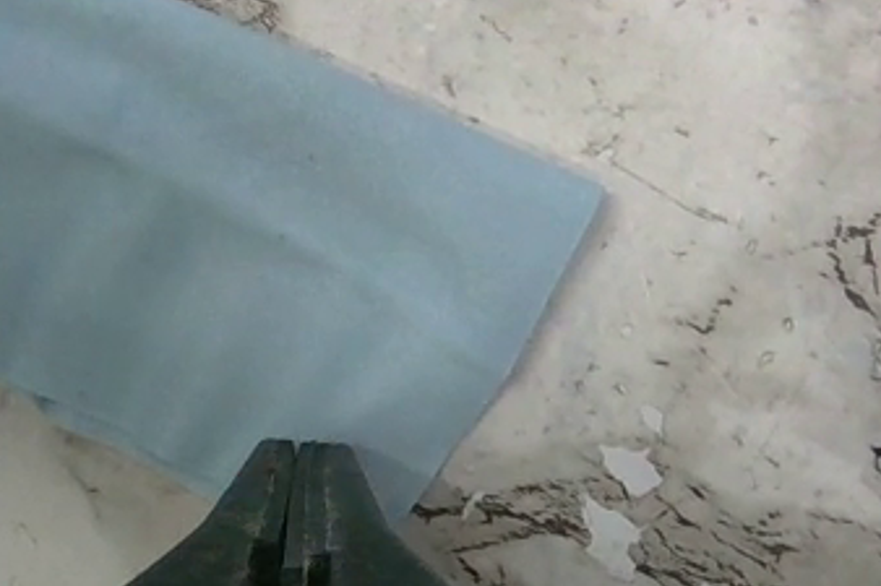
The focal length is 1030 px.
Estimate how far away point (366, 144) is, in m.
0.146
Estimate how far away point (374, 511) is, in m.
0.114
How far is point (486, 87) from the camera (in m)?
0.141
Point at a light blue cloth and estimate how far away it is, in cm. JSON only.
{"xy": [199, 238], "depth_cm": 15.5}
